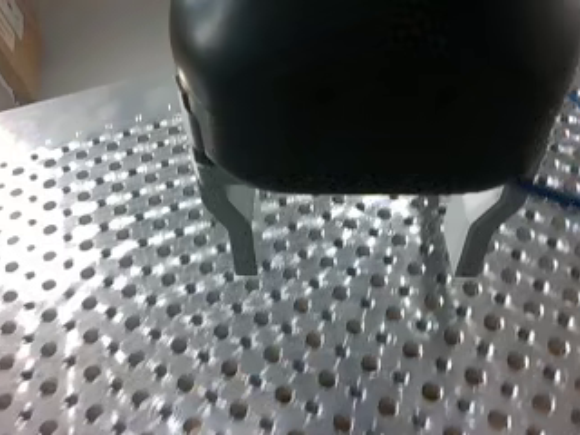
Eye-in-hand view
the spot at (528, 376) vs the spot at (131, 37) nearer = spot at (528, 376)
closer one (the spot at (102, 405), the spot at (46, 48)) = spot at (102, 405)
